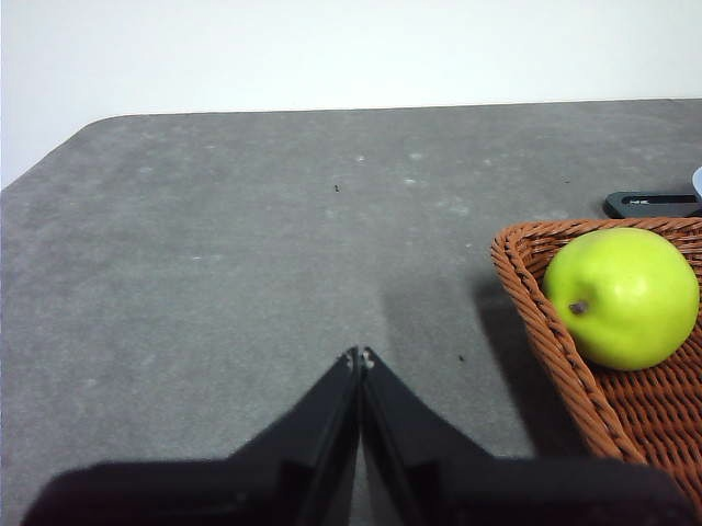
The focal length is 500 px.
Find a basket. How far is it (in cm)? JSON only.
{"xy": [548, 328], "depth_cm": 22.2}
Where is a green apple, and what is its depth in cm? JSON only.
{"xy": [621, 297], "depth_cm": 22.9}
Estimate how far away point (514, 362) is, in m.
0.294
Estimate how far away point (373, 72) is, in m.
0.721
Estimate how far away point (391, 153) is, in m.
0.586
